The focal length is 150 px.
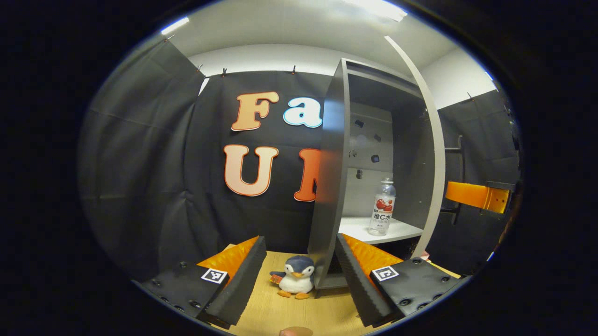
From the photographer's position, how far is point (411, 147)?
1.620 feet

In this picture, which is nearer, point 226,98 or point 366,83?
point 366,83

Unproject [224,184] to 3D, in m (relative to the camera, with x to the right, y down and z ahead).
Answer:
(-0.423, 0.091, 0.785)

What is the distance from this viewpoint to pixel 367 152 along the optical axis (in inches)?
25.04

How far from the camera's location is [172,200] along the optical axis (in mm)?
620

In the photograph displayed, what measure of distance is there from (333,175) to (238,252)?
13.31 inches

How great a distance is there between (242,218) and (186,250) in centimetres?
49.3

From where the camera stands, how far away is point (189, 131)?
0.773 metres

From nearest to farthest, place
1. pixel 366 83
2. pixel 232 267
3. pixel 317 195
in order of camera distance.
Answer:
pixel 232 267 < pixel 366 83 < pixel 317 195

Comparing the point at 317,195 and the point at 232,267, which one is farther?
the point at 317,195

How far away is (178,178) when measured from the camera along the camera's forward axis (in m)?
0.686

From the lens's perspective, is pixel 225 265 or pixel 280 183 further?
pixel 280 183

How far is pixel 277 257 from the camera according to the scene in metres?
0.695

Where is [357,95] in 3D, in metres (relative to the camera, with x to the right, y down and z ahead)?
(0.263, -0.377, 0.549)

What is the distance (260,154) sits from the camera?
2.530 feet

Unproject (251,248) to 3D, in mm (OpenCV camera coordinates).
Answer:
(-44, 84, 118)

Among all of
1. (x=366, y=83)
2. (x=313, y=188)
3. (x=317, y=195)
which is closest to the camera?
(x=366, y=83)

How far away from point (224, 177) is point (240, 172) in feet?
0.364

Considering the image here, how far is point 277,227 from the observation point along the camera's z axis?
756mm

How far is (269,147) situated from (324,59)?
99.3 centimetres

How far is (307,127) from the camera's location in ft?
2.624

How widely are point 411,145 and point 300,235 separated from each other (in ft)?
2.484

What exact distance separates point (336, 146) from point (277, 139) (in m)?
0.457
